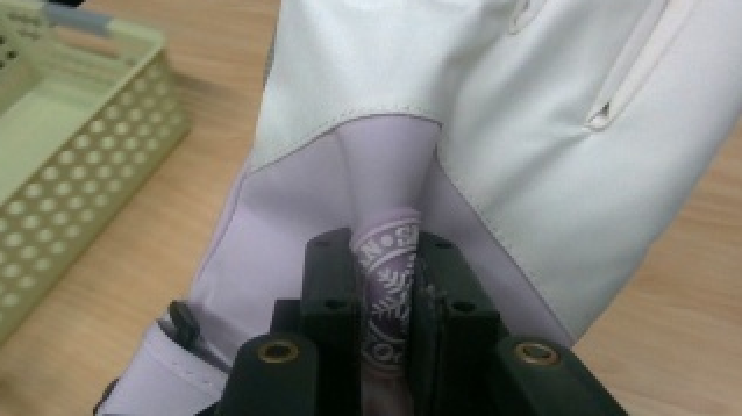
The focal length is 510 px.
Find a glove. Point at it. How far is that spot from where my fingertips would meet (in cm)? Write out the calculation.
Where the fingertips would meet: pixel (367, 280), depth ≈ 11.2 cm
Glove: pixel (501, 110), depth ≈ 10.3 cm
Ahead = object depth − fingertip depth = 10.3 − 11.2 = -0.9 cm
Right of the fingertips ≈ 2.7 cm
Down from the fingertips ≈ -3.5 cm
Total distance = √(ahead² + right² + down²) = √((-0.9)² + 2.7² + (-3.5)²) = 4.5 cm
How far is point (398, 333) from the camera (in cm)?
9.2
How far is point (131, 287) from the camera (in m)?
0.350
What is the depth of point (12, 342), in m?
0.338
